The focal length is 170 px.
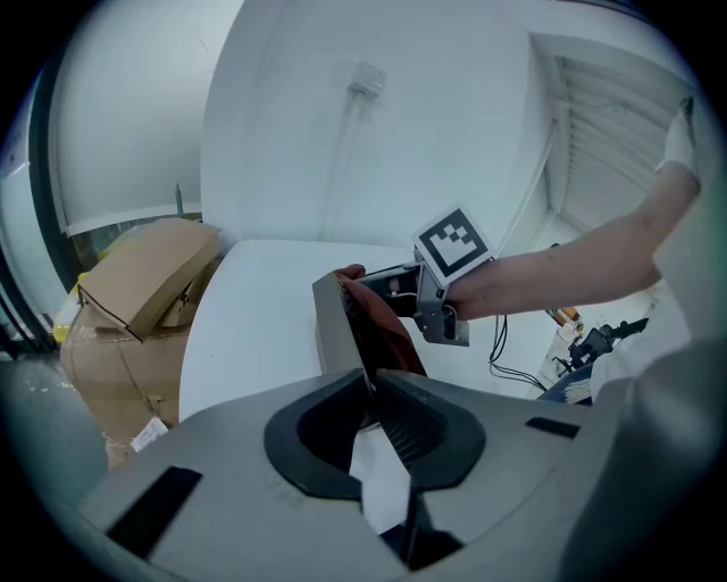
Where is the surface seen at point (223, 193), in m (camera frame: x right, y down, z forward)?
(-0.346, -0.230, 0.310)

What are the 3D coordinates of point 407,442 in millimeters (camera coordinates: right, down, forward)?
(23, 88, 77)

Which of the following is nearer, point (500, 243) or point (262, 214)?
point (262, 214)

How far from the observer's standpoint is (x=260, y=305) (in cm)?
27.2

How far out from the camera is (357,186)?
1.623ft

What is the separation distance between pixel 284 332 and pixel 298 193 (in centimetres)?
38.5

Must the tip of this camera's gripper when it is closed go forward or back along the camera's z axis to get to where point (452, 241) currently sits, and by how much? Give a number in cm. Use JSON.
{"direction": "forward", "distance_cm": 4.5}

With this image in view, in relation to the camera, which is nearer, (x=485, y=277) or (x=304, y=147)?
(x=485, y=277)

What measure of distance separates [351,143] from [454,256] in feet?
1.551

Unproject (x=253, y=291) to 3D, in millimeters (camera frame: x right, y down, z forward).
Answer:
(-211, 5, 289)

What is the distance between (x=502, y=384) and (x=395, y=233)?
23.30 inches

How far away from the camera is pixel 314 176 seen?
0.419 meters

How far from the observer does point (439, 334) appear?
20.1 centimetres

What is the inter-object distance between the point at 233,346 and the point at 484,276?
1.078 ft

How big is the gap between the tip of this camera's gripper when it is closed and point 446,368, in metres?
0.219

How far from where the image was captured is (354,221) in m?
0.564

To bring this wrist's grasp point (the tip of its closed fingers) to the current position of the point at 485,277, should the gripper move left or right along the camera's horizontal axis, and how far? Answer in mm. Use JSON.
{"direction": "right", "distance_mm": 117}

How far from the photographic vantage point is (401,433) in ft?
0.269

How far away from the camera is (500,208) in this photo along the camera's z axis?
2.425ft

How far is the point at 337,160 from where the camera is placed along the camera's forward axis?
418 mm

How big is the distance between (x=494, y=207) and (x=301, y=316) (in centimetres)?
101.8

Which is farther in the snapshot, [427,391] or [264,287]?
[264,287]

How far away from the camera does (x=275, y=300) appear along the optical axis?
0.291 metres

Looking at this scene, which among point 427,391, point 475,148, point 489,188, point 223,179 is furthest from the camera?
point 489,188

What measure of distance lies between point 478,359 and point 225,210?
2.204ft

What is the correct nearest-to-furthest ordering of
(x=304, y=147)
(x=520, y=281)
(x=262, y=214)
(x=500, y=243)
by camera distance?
1. (x=520, y=281)
2. (x=304, y=147)
3. (x=262, y=214)
4. (x=500, y=243)

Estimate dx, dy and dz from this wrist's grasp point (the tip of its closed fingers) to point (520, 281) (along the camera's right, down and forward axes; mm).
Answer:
(160, -61, 39)
